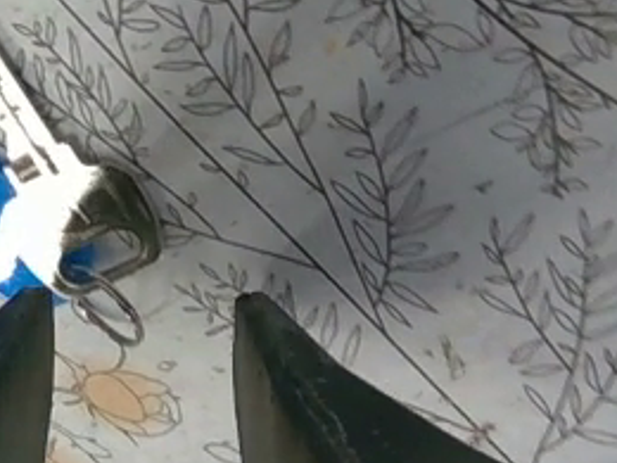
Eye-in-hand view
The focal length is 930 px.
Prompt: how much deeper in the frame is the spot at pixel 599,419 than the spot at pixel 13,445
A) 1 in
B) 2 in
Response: B) 2 in

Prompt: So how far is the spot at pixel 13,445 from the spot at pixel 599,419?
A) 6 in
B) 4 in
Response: B) 4 in

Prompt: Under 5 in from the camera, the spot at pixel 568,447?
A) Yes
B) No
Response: B) No

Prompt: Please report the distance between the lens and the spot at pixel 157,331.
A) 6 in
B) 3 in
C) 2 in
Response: A) 6 in

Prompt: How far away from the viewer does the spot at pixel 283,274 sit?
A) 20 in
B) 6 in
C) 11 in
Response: B) 6 in

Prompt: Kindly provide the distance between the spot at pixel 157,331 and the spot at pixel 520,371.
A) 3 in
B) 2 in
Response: B) 2 in

